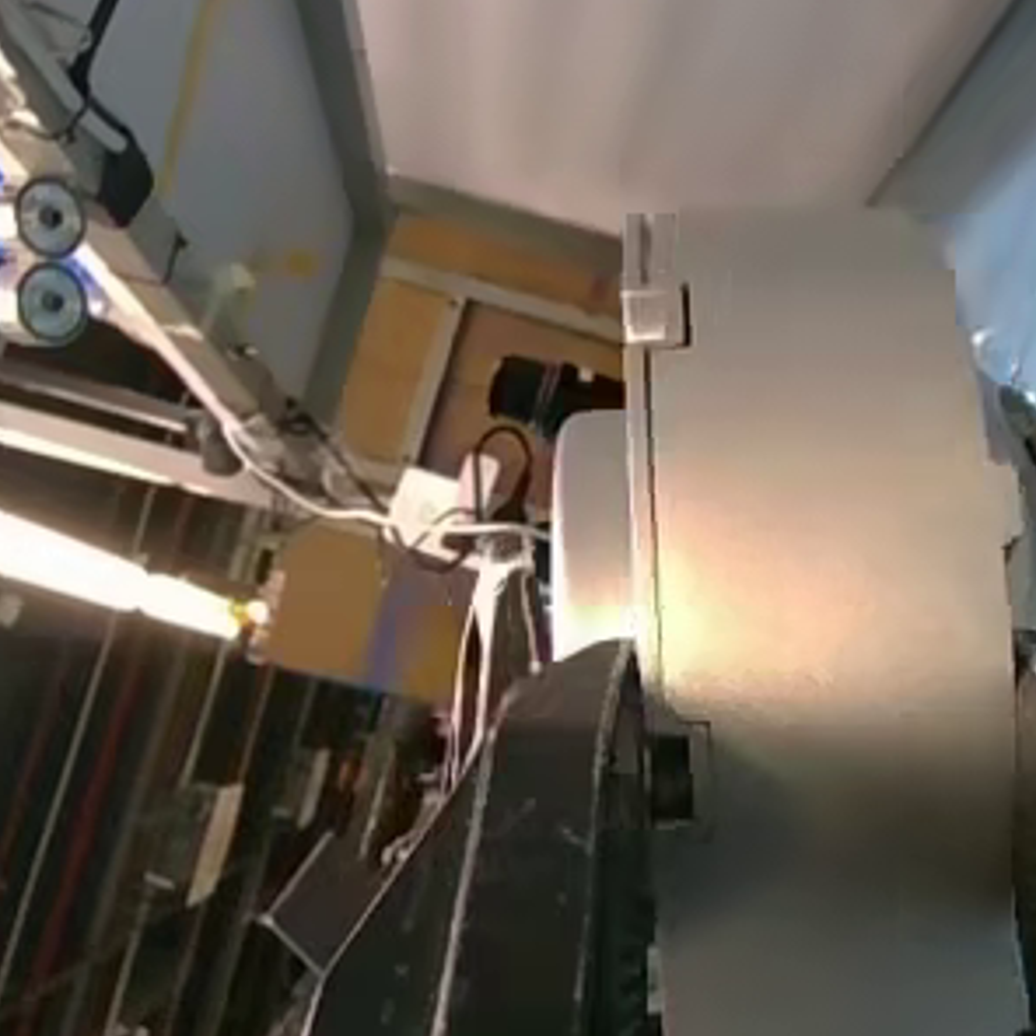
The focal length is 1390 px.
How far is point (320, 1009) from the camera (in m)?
0.07
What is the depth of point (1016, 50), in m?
0.82
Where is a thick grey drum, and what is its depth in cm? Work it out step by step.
Position in the image: (817, 729)
Endpoints: (651, 708), (1014, 688)
Apparent size = sqrt((1014 - 651)**2 + (708 - 688)**2) = 364 px
Physical size ~ 2.4 cm
Distance = focal length * physical size / apparent size = 1390 * 2.4 / 364 = 9.2 cm
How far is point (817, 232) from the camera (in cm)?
10.6
